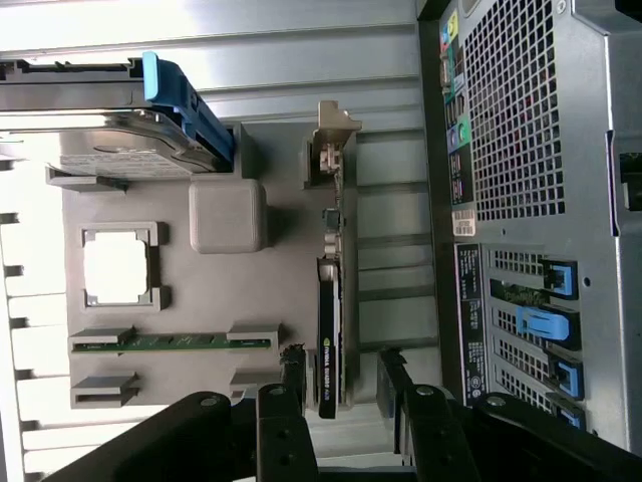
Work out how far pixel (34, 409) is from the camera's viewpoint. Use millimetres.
303 millimetres, roughly.
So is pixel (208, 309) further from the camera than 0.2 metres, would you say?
Yes.
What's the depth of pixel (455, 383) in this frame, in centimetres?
The camera is 29.0 centimetres from pixel (455, 383).
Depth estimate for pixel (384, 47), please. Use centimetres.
About 29.5 centimetres.
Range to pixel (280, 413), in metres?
Pixel (280, 413) sits about 0.093 metres away.
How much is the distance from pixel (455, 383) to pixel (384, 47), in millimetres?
Just about 256 millimetres.
